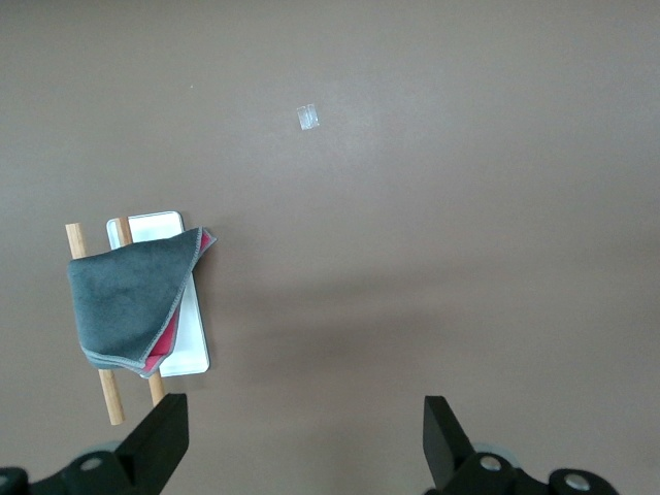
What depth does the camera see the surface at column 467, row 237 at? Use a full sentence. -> The camera sees the surface at column 467, row 237 at a depth of 55.2 cm.
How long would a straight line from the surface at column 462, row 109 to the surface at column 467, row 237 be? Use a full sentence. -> A string stretched from the surface at column 462, row 109 to the surface at column 467, row 237 would measure 17.1 cm.
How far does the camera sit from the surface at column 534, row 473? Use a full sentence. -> The surface at column 534, row 473 sits 60.0 cm from the camera.
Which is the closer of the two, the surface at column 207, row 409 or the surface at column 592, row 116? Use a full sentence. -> Comparing the surface at column 207, row 409 with the surface at column 592, row 116, the nearer to the camera is the surface at column 592, row 116.
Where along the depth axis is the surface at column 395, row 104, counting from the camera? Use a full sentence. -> Measured from the camera, the surface at column 395, row 104 is 53.0 cm away.
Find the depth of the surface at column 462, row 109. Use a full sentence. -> By my estimate, the surface at column 462, row 109 is 52.8 cm from the camera.
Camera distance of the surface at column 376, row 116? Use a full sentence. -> In camera coordinates, the surface at column 376, row 116 has a depth of 53.3 cm.
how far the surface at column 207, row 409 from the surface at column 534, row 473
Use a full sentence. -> distance from the surface at column 207, row 409 to the surface at column 534, row 473 is roughly 50.5 cm
